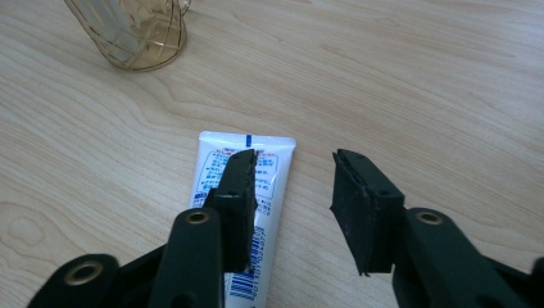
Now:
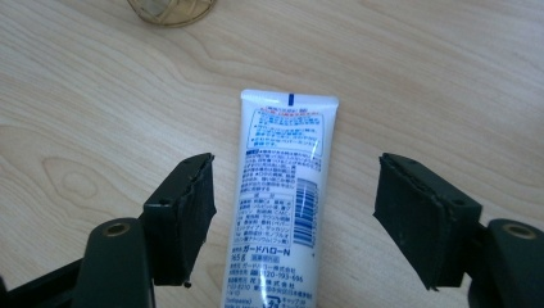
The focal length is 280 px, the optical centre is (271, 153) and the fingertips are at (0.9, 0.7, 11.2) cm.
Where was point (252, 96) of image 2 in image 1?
[209, 138]
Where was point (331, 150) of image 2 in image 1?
[286, 191]
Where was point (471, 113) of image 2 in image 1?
[430, 151]
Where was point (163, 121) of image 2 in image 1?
[121, 163]
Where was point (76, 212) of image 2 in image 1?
[17, 261]
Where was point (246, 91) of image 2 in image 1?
[205, 133]
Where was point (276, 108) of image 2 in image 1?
[233, 149]
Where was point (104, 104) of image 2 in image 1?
[64, 147]
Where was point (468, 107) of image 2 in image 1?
[427, 145]
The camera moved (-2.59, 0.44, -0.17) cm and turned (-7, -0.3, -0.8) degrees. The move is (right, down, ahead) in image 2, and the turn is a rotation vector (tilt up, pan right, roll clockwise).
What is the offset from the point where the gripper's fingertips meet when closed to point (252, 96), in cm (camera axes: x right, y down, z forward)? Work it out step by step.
Same point in image 1: (209, 138)
Lens distortion: small
Without the rotation = (209, 138) rotated by (7, 0.3, 0.8) degrees = (210, 102)
Shift in x = 210 − 252 = -42 px
Pixels from centre = 210 − 271 = -61 px
Depth = (focal length × move right − pixels from centre × move ahead) / shift = (280 × (-2.59) − (-61) × (-0.17)) / (-42) = (-725.2 − 10.37) / (-42) = -735.57 / (-42) = 17.5 cm
Right of the camera = (x − centre x) × depth / focal length = (252 − 271) × 17.5 / 280 = -1.2 cm
Down from the camera = (y − centre y) × depth / focal length = (96 − 153) × 17.5 / 280 = -3.6 cm
From the fingertips = (right, down, depth) − fingertips = (-1.2, -3.6, 17.5) − (0.9, 0.7, 11.2) = (-2.1, -4.3, 6.3) cm
Between the fingers? no
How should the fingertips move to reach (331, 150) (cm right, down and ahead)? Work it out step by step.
Same point in image 1: (286, 191)
Lens distortion: small
Without the rotation = (286, 191) rotated by (7, 0.3, 0.8) degrees = (287, 157)
Shift in x = 287 − 331 = -44 px
Pixels from centre = 287 − 271 = 16 px
Depth = (focal length × move right − pixels from centre × move ahead) / shift = (280 × (-2.59) − 16 × (-0.17)) / (-44) = (-725.2 − (-2.72)) / (-44) = -722.48 / (-44) = 16.4 cm
Right of the camera = (x − centre x) × depth / focal length = (331 − 271) × 16.4 / 280 = 3.5 cm
Down from the camera = (y − centre y) × depth / focal length = (150 − 153) × 16.4 / 280 = -0.2 cm
From the fingertips = (right, down, depth) − fingertips = (3.5, -0.2, 16.4) − (0.9, 0.7, 11.2) = (2.6, -0.9, 5.2) cm
Between the fingers? no
